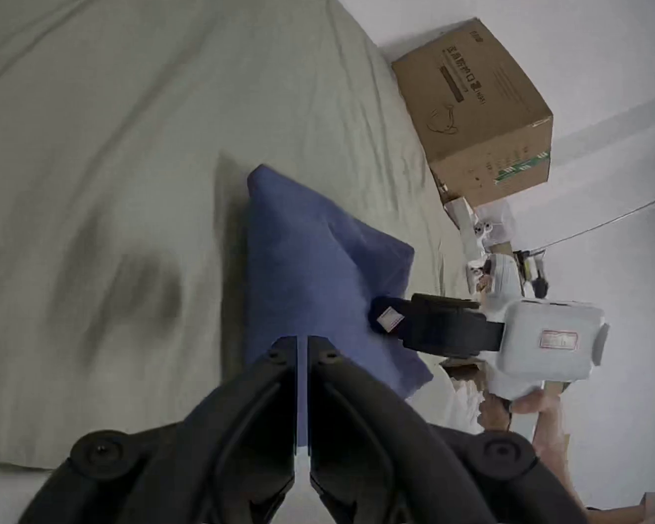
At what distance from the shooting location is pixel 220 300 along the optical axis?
160 mm

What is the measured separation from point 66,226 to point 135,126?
0.249ft

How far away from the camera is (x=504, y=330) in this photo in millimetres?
212

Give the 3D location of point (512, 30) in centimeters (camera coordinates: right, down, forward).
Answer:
(90.6, -101.7, 81.3)

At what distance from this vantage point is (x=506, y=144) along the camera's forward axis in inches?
31.60

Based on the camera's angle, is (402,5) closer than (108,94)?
No

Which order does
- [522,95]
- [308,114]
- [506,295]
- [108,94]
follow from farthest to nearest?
[522,95], [308,114], [506,295], [108,94]

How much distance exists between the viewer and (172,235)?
5.55 inches

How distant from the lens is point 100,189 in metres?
0.108

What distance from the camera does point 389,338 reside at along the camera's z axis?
0.270 m

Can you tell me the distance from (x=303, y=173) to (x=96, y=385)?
23.7cm

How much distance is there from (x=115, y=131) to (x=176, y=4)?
0.563 ft

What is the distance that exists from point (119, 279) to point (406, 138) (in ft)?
2.472

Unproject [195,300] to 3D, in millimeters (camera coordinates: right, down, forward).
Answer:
(-73, 23, 146)

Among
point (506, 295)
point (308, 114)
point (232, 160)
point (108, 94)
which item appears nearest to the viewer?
point (108, 94)

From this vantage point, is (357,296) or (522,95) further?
(522,95)

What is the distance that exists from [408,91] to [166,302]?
1208mm

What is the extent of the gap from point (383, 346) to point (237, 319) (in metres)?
0.151

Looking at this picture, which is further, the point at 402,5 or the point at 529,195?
the point at 529,195

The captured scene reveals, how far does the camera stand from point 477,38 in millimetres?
817

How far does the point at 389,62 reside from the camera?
1067 mm

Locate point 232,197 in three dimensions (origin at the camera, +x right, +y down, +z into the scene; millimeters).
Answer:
(-65, -44, 183)

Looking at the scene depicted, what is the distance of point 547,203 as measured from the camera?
84.65 inches
